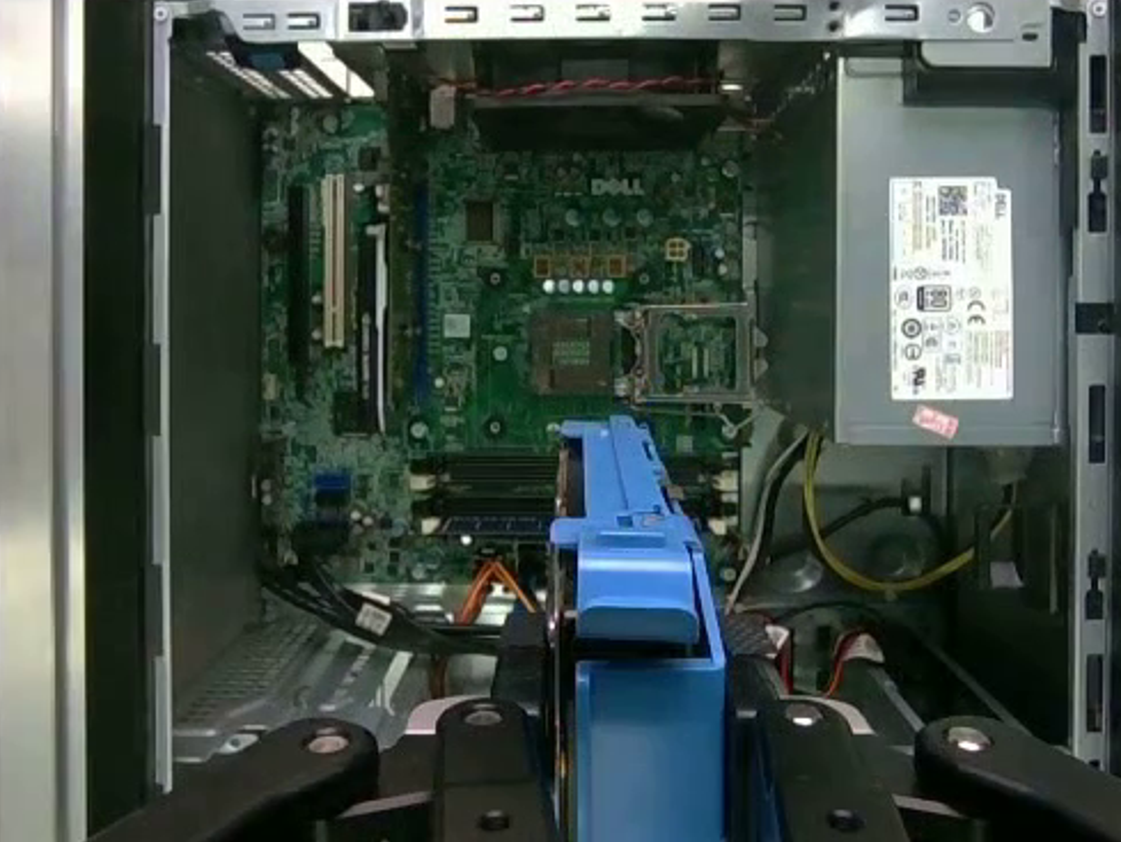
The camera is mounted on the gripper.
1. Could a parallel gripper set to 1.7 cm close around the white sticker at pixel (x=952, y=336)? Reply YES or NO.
NO
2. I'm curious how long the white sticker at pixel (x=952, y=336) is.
7.7 cm
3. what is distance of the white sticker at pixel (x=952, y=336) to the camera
31.7 cm
